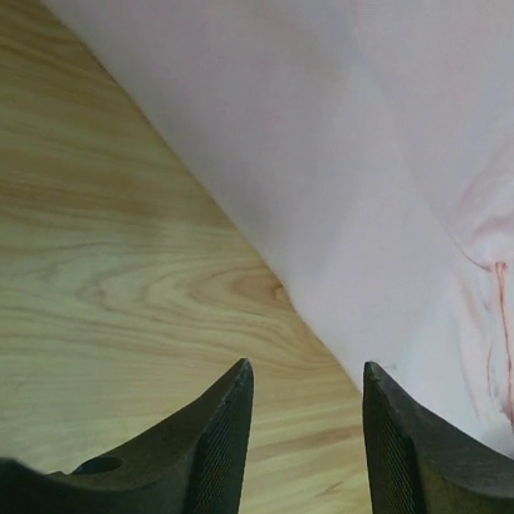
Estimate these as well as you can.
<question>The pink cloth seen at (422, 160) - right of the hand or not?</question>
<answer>Yep</answer>
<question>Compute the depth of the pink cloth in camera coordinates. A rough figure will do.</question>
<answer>Roughly 8 in</answer>
